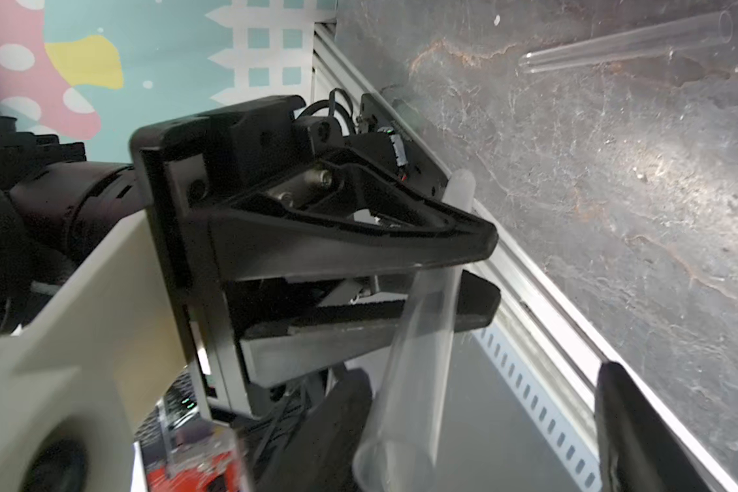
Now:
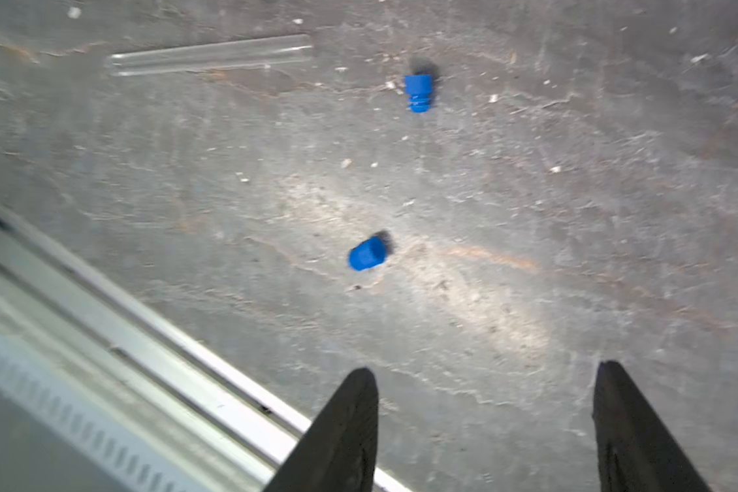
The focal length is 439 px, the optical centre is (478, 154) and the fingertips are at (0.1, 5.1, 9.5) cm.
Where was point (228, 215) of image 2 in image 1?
[621, 210]
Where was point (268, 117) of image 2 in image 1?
[670, 110]
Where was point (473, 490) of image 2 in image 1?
out of view
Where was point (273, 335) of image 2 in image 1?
[666, 343]
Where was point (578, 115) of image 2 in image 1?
out of view
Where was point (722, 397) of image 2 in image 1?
out of view
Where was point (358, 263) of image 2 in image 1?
out of view
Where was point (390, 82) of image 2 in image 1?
out of view
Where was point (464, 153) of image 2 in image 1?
out of view
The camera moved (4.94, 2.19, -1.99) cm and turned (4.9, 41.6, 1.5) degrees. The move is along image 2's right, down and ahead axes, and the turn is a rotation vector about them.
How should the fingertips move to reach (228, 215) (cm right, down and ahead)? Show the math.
Match in image 1: (621, 210)
Lens distortion: small
Without the rotation = (621, 210) rotated by (-4.9, -41.6, -1.5) degrees = (288, 254)
Disparity in x = 288 - 228 = 60 px
Pixels from centre = 288 - 478 = -190 px
Depth = (focal length * move right - pixels from centre * move ahead) / disparity = (439 * 4.94 - (-190) * (-1.99)) / 60 = (2168.66 - 378.1) / 60 = 1790.56 / 60 = 29.8 cm
Right of the camera ~ -17.0 cm
Down from the camera ~ 3.9 cm
From the fingertips = (right, down, depth) - fingertips = (-17.0, 3.9, 29.8) - (0.1, 5.1, 9.5) = (-17.1, -1.2, 20.3) cm
If I closed now, would that point be between the fingertips? no
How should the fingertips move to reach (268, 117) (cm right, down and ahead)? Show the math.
Match in image 1: (670, 110)
Lens distortion: small
Without the rotation = (670, 110) rotated by (-4.9, -41.6, -1.5) degrees = (335, 150)
Disparity in x = 335 - 268 = 67 px
Pixels from centre = 335 - 478 = -143 px
Depth = (focal length * move right - pixels from centre * move ahead) / disparity = (439 * 4.94 - (-143) * (-1.99)) / 67 = (2168.66 - 284.57) / 67 = 1884.09 / 67 = 28.1 cm
Right of the camera ~ -13.4 cm
Down from the camera ~ -2.2 cm
From the fingertips = (right, down, depth) - fingertips = (-13.4, -2.2, 28.1) - (0.1, 5.1, 9.5) = (-13.5, -7.3, 18.6) cm
If I closed now, would that point be between the fingertips? no
